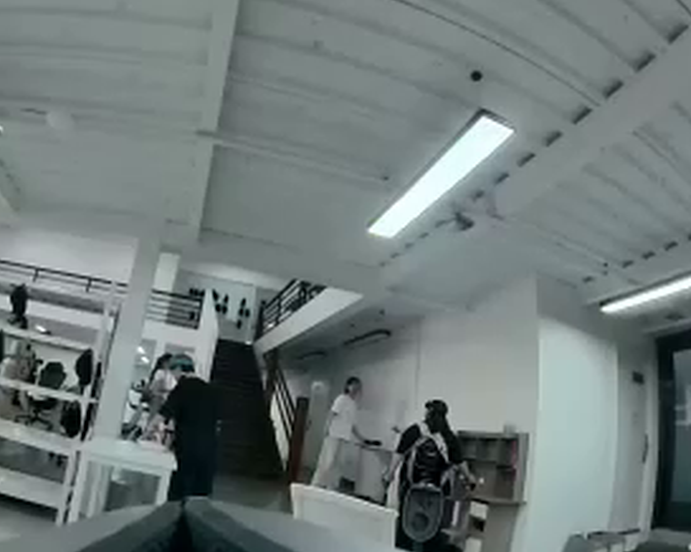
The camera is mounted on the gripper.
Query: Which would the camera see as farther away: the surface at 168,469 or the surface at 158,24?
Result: the surface at 168,469
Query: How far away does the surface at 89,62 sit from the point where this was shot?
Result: 1.75 metres
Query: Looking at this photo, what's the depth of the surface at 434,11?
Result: 1.74 metres
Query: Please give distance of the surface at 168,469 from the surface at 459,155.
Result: 2.35 metres
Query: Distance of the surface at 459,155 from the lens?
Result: 2.05 metres
